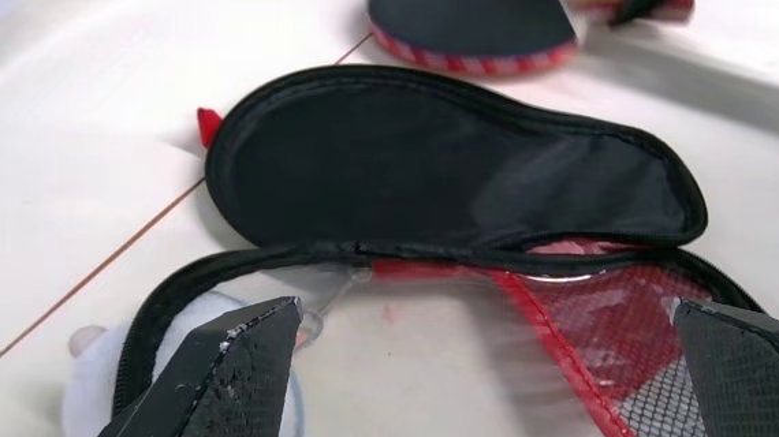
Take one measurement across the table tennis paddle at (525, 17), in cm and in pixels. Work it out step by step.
Actual size ≈ 18.0 cm
Opposite edges: (369, 17), (610, 17)
Apparent size = 610 − 369 = 241 px
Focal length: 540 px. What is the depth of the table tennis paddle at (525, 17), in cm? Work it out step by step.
Distance from the camera = focal length × actual size ÷ apparent size = 540 × 18.0 ÷ 241 = 40.3 cm
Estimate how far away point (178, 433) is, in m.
0.060
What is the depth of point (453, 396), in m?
0.219
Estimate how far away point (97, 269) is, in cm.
24.4
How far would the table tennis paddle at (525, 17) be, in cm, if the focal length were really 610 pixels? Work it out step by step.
Distance from the camera = focal length × actual size ÷ apparent size = 610 × 18.0 ÷ 241 = 45.6 cm
